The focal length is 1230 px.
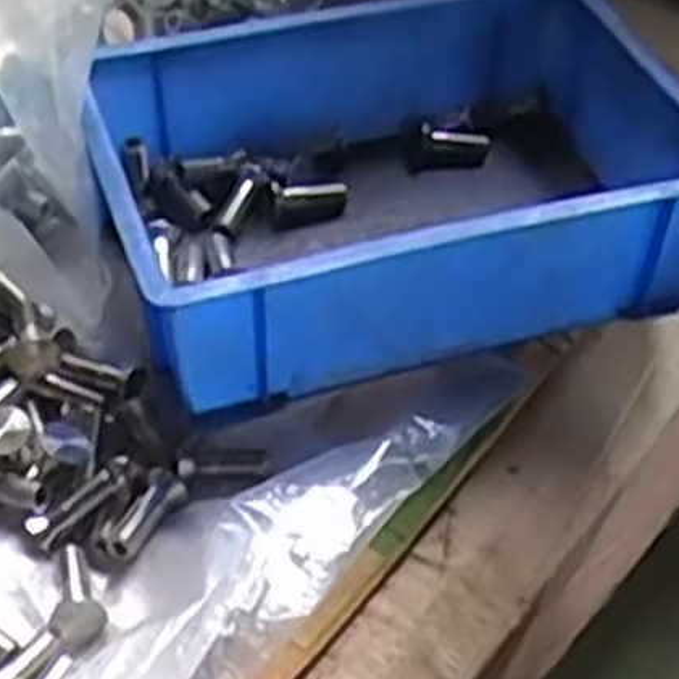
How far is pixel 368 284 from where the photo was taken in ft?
1.480

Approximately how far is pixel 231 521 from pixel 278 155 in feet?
0.714

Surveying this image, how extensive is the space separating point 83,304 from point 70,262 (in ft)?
0.138

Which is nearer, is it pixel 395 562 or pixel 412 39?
pixel 395 562

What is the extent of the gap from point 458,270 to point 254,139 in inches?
6.26

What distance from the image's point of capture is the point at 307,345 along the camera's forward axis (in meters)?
0.467

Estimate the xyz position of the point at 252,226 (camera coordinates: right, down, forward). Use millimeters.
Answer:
(-39, -51, 551)

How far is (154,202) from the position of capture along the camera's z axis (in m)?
0.562

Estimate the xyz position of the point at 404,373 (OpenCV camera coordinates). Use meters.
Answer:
(0.026, 0.014, 0.495)

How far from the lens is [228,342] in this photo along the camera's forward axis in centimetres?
44.7

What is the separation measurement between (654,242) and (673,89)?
0.073m

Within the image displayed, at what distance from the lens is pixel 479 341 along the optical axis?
0.507 meters

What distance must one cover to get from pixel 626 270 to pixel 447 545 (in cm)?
13.4

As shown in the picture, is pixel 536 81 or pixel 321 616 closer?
pixel 321 616

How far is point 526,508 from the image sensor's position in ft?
1.624

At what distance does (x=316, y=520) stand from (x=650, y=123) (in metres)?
0.238

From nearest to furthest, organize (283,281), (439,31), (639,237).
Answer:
1. (283,281)
2. (639,237)
3. (439,31)

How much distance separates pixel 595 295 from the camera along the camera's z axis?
50.9cm

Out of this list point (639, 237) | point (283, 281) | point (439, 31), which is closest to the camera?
point (283, 281)

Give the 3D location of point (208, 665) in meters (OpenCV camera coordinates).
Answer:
(-0.040, 0.100, 0.378)

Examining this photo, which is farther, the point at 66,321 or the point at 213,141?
the point at 213,141

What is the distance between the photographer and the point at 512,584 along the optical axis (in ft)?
1.597

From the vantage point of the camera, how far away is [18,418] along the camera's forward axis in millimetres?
465
